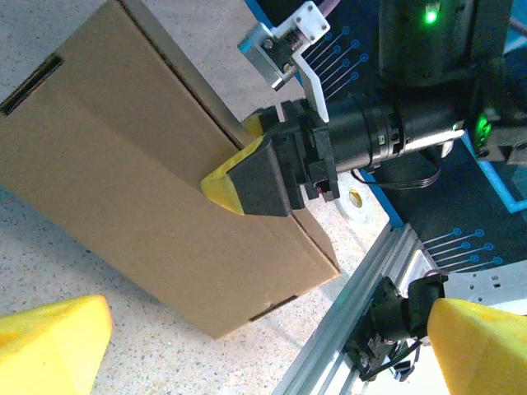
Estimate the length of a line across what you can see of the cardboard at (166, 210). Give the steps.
Real size ≈ 26.7 cm
Opposite edges: (46, 61), (253, 318)
Size in the image = √((253 - 46)² + (318 - 61)²) = 330 px
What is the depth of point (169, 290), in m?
0.291
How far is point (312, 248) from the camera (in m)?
0.287
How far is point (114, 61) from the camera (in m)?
0.197
